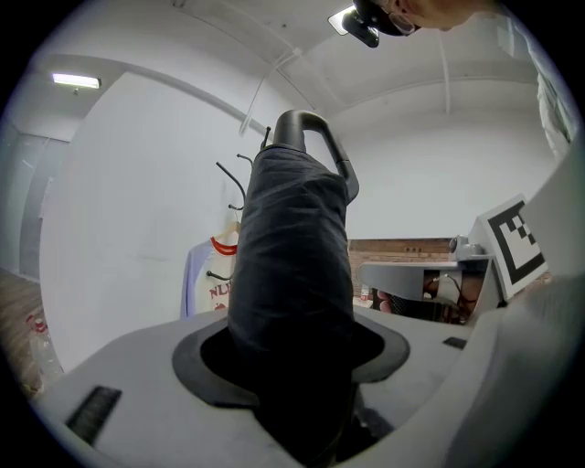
Operator: Point to the folded black umbrella.
Robot: (292, 248)
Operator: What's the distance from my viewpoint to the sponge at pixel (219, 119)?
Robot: No sponge visible
Operator: Depth reading at the spot at (368, 190)?
Robot: 1.64 m
Operator: Could you work out the distance between the spot at (392, 232) and the spot at (270, 123)?
Robot: 1.72 m
